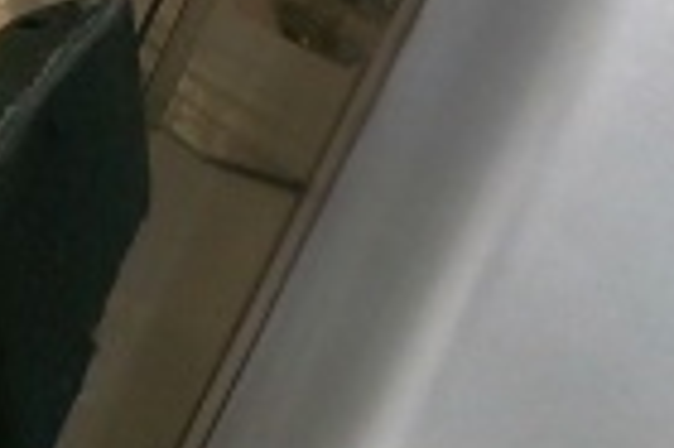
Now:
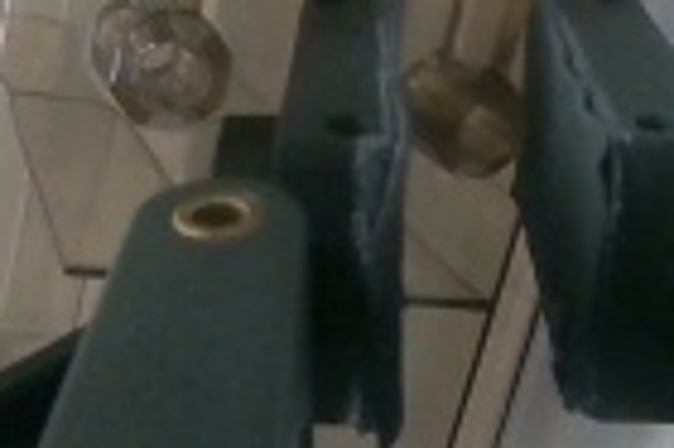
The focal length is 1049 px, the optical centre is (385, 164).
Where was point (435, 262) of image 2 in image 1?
[262, 149]
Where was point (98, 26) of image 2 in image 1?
out of view
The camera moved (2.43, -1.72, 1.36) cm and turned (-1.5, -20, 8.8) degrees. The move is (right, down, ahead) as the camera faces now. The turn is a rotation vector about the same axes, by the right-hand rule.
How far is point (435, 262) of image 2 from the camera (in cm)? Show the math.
Match in image 1: (262, 149)
Lens distortion: small
With the camera's turn undone = (262, 149) rotated by (1.5, 20, -8.8) degrees = (629, 111)
Disparity in x = 629 - 435 = 194 px
Pixels from centre = 629 - 385 = 244 px
Depth = (focal length * move right - pixels from centre * move ahead) / disparity = (1049 * 2.43 - 244 * 1.36) / 194 = (2549.07 - 331.84) / 194 = 2217.23 / 194 = 11.4 cm
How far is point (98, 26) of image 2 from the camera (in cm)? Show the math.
Match in image 1: out of view, so can't triangulate
Depth ≈ 9.2 cm
